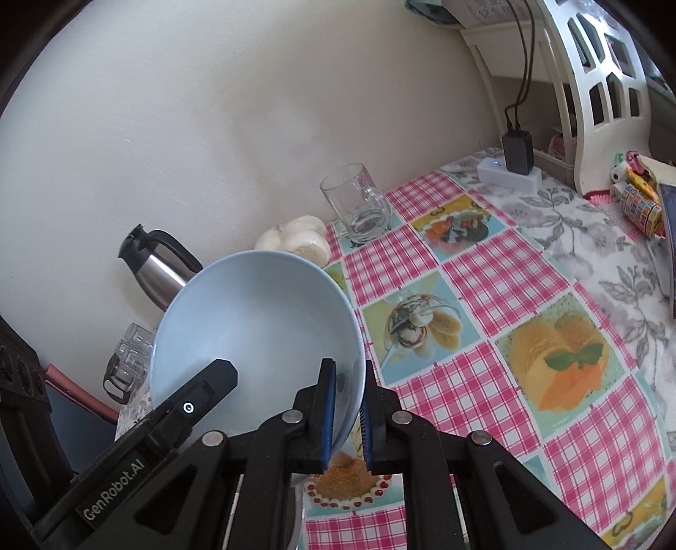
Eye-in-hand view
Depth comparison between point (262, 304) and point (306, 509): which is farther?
Point (306, 509)

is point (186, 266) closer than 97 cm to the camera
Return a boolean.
True

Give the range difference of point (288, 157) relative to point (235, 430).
33.7 cm

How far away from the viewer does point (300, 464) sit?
6.2 cm

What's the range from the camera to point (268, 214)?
53.5 cm

